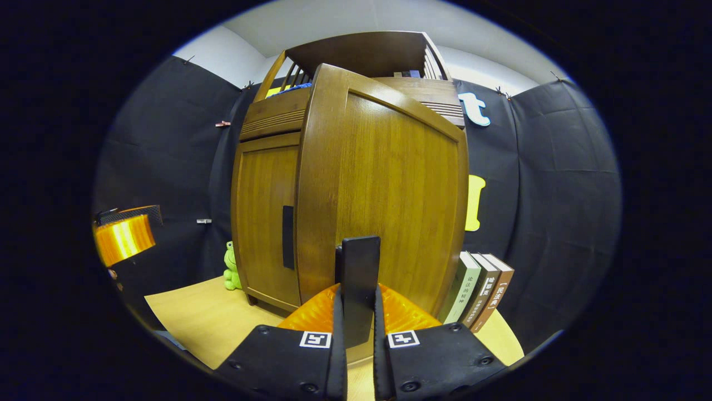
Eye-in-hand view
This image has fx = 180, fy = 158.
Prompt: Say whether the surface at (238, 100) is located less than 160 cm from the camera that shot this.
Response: yes

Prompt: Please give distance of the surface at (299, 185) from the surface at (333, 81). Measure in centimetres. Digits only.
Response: 10.3

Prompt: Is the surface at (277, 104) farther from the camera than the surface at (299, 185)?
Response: yes

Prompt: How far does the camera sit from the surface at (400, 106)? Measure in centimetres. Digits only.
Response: 16.0

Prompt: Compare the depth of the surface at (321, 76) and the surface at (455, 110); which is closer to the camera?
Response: surface at (321, 76)

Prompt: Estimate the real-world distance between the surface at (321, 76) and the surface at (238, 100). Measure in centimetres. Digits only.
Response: 138.9

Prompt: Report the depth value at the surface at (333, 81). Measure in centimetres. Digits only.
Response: 11.4

